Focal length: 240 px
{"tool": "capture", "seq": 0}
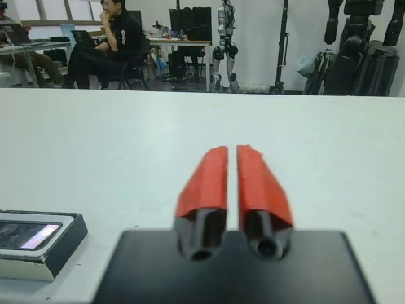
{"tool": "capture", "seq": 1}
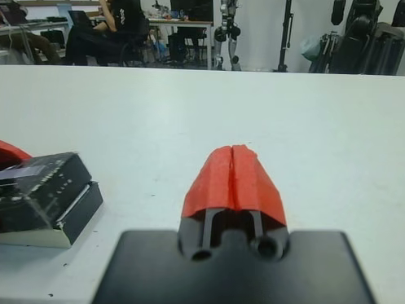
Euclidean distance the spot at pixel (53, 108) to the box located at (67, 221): 0.3 m.
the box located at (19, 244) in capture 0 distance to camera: 0.2 m.
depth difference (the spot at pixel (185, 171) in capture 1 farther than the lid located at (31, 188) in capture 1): 0.1 m.
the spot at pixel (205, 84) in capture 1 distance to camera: 0.6 m.
